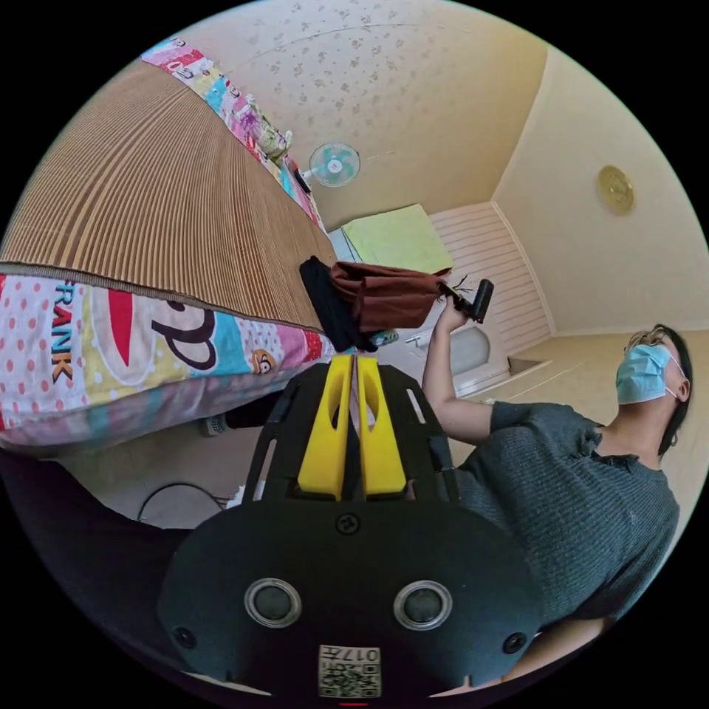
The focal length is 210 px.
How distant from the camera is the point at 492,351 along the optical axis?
81.40 inches

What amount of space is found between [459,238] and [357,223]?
122.0cm

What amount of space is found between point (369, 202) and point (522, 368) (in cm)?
231.1

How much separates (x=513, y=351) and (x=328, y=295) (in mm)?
2358

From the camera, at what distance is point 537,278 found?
6.134 ft

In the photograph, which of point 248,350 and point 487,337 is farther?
point 487,337

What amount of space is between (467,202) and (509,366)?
2105 mm

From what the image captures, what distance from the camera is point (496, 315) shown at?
6.688 ft

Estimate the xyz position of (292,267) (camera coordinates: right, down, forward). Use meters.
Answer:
(-0.198, -0.282, 0.570)

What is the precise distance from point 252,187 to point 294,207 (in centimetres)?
39.5

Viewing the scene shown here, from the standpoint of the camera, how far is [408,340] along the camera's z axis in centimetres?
222.0

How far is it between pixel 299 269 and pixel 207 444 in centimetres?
74.4

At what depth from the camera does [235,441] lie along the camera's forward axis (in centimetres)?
78.9

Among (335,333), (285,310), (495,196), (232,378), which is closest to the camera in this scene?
(232,378)

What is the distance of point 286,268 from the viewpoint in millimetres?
525

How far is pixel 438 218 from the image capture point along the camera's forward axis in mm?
2064

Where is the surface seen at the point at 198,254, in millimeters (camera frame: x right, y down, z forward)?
(-235, -158, 228)

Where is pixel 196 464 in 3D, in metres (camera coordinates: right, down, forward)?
(-0.602, 0.383, 0.576)

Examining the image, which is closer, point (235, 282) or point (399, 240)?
point (235, 282)

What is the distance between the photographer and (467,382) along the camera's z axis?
2.15 meters

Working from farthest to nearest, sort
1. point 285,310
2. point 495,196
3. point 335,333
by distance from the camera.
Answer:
point 495,196 > point 335,333 > point 285,310

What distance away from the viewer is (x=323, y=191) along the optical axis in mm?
1434
